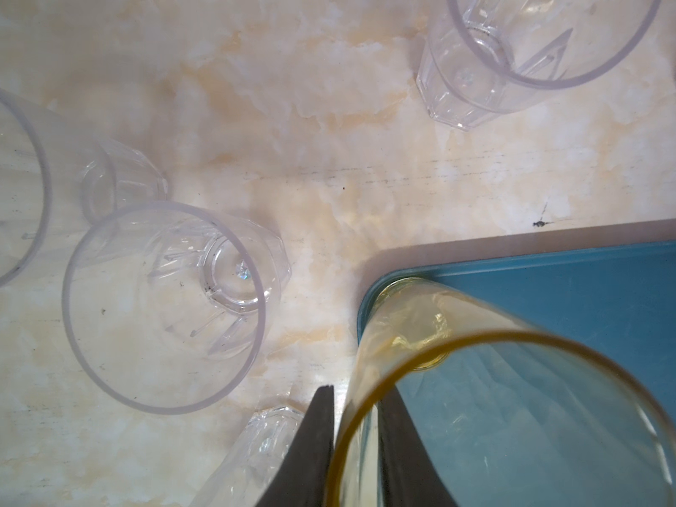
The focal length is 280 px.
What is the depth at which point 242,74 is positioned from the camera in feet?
0.624

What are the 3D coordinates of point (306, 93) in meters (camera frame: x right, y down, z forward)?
(-0.020, -0.101, 0.189)

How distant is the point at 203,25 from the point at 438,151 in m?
0.175

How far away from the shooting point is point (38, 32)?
0.639 feet

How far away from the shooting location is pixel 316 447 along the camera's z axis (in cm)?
6.9

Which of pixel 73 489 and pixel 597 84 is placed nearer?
pixel 597 84

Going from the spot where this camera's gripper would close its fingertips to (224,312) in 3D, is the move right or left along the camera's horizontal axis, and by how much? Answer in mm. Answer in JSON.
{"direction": "left", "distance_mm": 85}

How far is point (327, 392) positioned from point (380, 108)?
6.58 inches

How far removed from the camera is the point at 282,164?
0.195 metres

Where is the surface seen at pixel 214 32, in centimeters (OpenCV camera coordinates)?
(-8.2, -13.8, 18.8)

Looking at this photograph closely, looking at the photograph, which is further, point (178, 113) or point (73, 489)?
point (73, 489)

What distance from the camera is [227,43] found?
18.8 cm

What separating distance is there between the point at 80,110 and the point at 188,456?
0.800ft

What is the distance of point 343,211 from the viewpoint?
197mm

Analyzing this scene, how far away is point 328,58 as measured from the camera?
0.609 feet

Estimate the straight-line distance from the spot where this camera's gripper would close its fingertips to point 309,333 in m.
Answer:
0.114

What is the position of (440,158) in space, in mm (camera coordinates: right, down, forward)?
(70, -61, 188)

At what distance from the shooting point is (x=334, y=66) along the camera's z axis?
0.610ft

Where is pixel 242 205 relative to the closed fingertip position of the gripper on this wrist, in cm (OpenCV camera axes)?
(-7.1, -7.9, 10.3)

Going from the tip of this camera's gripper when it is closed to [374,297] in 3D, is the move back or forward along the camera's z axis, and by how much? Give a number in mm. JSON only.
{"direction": "forward", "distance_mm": 102}

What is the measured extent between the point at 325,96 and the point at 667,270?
260 mm

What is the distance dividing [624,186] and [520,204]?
0.235ft

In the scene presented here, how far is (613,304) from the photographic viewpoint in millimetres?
189

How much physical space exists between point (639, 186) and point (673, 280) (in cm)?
6.5

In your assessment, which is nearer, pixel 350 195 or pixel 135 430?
pixel 350 195
